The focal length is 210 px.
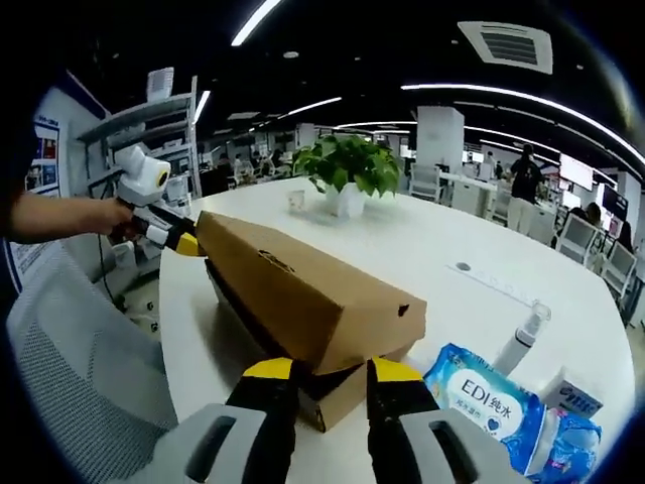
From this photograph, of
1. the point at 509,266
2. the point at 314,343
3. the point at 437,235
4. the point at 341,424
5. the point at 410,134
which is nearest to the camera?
the point at 314,343

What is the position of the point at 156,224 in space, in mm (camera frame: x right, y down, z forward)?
(-228, -45, 206)

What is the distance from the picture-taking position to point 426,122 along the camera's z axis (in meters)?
4.246

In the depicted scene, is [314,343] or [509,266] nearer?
[314,343]

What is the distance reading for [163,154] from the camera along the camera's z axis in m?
1.369

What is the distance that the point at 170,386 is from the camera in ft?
0.595

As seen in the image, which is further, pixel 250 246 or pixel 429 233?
pixel 429 233

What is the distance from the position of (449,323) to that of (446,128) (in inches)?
221.40

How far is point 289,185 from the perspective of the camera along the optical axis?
1.485 meters

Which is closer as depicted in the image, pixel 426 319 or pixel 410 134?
pixel 426 319

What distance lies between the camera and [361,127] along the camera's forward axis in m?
5.571

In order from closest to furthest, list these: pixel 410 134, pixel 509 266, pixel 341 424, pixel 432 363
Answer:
pixel 341 424, pixel 432 363, pixel 509 266, pixel 410 134

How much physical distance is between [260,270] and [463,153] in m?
6.155

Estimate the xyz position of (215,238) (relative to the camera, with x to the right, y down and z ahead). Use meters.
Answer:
(-0.124, -0.022, 0.202)

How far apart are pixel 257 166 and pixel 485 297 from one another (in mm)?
6081

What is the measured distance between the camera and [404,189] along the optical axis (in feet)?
13.147

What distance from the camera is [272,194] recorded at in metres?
1.200

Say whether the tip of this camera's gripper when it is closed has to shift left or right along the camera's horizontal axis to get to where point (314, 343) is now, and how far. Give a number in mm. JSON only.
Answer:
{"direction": "left", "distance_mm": 19}

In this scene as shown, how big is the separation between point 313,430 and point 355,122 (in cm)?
675.9

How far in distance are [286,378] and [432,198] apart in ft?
11.170

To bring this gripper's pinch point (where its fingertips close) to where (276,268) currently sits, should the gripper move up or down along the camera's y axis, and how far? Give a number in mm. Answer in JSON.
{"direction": "up", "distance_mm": 50}

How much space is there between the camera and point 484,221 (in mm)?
787

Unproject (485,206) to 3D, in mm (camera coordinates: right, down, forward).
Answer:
(2353, -815, 2597)

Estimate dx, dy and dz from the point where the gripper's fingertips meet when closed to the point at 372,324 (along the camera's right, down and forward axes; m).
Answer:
(0.011, -0.020, -0.016)

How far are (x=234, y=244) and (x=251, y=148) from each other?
22.084 feet

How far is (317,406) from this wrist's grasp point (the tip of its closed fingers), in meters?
0.052

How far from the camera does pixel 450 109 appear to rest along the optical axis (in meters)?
3.665
